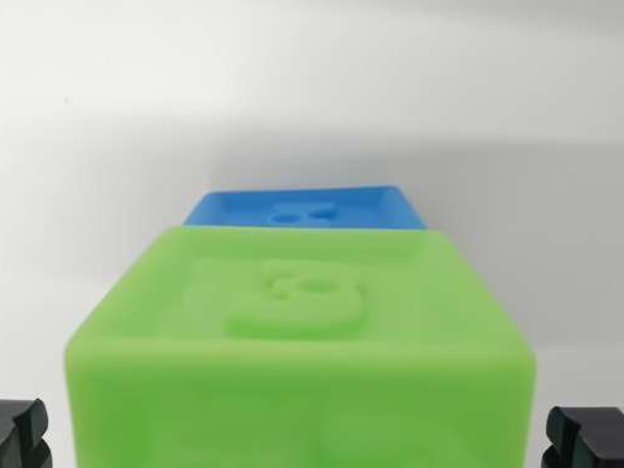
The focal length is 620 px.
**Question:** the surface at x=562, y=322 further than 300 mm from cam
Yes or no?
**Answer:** no

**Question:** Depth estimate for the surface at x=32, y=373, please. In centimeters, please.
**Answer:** 18.8 cm

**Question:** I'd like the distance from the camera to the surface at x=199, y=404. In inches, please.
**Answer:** 2.9 in

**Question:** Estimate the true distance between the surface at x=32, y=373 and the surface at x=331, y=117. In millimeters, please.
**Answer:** 117 mm

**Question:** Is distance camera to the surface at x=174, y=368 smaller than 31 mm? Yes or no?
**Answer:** no

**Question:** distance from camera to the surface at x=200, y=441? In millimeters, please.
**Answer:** 76 mm

